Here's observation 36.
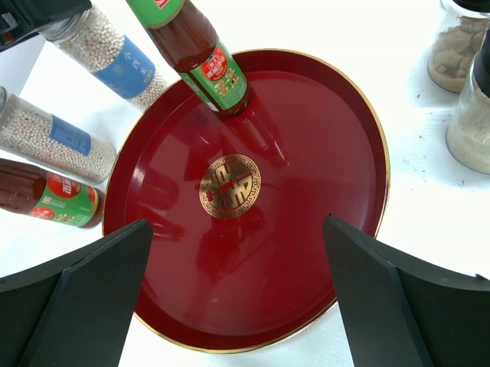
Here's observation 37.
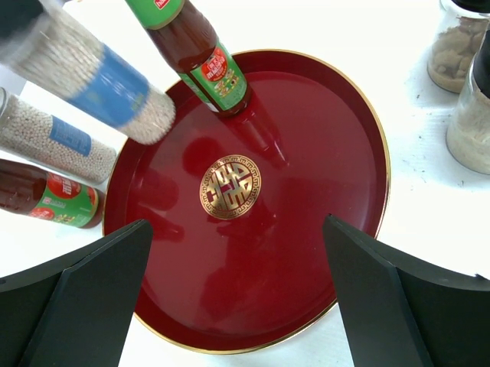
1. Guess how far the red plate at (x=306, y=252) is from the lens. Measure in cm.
25.6
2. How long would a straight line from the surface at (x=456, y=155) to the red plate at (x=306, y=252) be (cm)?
14.0
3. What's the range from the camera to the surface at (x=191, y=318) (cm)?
28.0
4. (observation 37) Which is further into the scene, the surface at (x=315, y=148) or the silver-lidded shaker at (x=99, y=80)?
surface at (x=315, y=148)
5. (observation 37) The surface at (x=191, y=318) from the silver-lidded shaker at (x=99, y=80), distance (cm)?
21.9
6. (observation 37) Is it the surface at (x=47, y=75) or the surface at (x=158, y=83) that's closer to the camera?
surface at (x=47, y=75)
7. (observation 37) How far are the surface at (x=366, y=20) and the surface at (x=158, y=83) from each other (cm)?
27.1
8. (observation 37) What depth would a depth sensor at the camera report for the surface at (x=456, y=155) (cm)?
23.0
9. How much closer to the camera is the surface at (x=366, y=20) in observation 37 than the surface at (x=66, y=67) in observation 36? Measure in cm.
23.2
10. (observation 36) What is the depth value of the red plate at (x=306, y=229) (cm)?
26.2
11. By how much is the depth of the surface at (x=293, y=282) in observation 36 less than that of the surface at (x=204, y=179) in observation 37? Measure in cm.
7.3
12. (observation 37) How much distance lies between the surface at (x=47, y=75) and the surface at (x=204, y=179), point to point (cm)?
16.6
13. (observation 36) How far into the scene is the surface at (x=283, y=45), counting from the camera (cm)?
34.7
